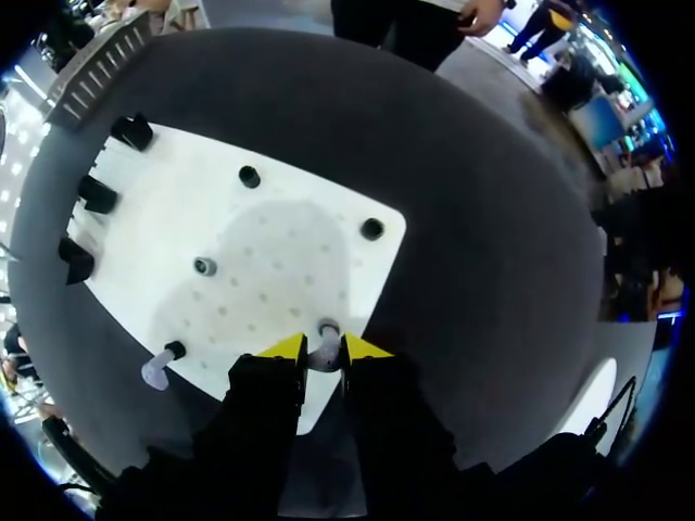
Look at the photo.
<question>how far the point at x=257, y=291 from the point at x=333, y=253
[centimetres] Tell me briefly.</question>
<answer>About 4.9 cm, straight-line.</answer>
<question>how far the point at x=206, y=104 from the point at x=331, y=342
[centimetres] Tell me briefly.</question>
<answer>About 20.5 cm, straight-line.</answer>
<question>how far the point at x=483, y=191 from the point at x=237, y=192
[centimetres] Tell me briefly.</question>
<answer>About 18.1 cm, straight-line.</answer>
